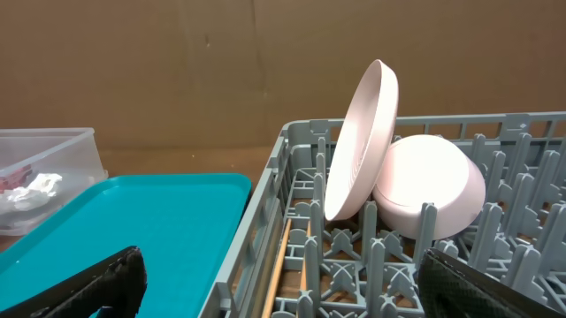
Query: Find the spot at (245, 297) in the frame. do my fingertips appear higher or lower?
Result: Higher.
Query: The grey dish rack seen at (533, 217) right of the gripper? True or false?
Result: True.
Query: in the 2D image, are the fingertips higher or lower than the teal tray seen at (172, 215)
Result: Lower.
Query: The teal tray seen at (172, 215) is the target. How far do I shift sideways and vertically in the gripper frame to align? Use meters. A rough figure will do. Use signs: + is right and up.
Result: -0.17, -0.19
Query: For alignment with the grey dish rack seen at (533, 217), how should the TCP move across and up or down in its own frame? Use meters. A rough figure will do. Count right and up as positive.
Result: 0.29, -0.13
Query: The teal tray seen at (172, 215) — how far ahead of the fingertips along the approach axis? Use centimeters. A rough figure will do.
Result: 29
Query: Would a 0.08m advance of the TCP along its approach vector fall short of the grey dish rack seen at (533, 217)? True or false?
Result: True.
